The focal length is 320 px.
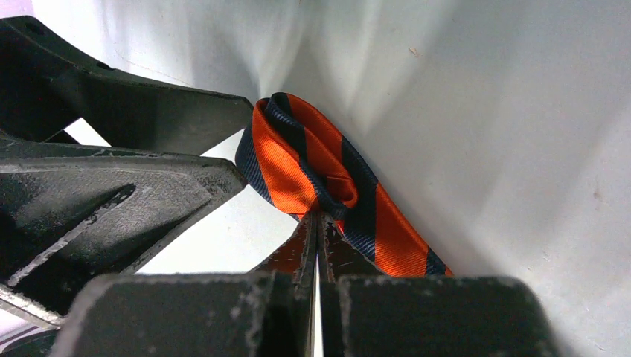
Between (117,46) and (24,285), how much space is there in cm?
23.9

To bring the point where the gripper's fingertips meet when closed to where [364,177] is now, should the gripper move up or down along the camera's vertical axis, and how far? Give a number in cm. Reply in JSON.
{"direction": "up", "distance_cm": 1.9}

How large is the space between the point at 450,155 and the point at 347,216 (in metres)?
0.048

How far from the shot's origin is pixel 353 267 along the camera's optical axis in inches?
3.26

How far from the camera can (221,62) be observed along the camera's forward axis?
18.5 cm

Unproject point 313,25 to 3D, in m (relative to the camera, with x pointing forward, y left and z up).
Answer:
(0.138, 0.002, 0.066)

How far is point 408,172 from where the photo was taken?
0.126 metres

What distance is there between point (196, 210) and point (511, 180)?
10.7cm

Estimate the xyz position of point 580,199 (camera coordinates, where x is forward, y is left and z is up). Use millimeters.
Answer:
(92, -76, -6)

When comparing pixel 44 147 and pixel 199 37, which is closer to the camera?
pixel 44 147

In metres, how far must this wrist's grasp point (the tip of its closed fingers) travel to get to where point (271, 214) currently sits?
0.048

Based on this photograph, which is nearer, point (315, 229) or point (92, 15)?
point (315, 229)

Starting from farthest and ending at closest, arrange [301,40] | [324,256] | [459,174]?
1. [301,40]
2. [459,174]
3. [324,256]

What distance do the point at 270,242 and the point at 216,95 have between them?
0.091 metres

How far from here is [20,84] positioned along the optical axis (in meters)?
0.146

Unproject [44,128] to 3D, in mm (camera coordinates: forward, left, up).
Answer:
(148, 128, 24)

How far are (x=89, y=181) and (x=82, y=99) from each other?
8.5cm

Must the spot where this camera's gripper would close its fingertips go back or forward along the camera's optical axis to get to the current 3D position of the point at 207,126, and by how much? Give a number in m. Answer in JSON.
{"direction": "forward", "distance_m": 0.025}

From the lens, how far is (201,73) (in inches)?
7.93

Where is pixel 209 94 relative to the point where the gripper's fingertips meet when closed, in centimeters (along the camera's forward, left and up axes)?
(1.6, 5.6, 6.2)

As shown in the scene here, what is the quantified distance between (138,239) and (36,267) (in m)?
0.031

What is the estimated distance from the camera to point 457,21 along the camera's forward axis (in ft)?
0.334

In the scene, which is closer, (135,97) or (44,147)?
(44,147)

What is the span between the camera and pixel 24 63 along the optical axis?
15.0 centimetres

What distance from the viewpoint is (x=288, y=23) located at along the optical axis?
0.481 feet

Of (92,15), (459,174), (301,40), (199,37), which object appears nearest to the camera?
(459,174)

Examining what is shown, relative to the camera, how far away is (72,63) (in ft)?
0.499
